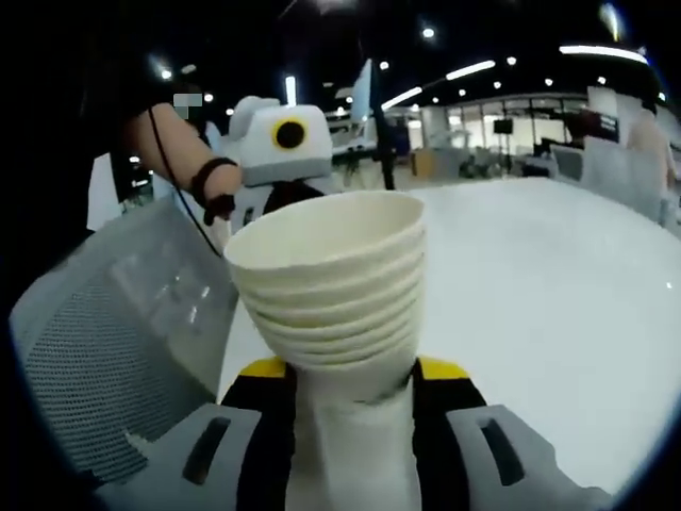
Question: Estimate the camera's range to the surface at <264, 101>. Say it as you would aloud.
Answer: fifteen centimetres

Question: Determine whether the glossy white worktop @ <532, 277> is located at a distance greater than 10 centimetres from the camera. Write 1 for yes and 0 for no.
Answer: 1

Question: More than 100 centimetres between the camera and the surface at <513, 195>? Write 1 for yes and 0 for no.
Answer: 0

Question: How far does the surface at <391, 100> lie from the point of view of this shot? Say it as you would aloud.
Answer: four hundred forty-eight centimetres

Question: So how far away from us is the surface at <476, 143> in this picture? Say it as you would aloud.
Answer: four hundred four centimetres

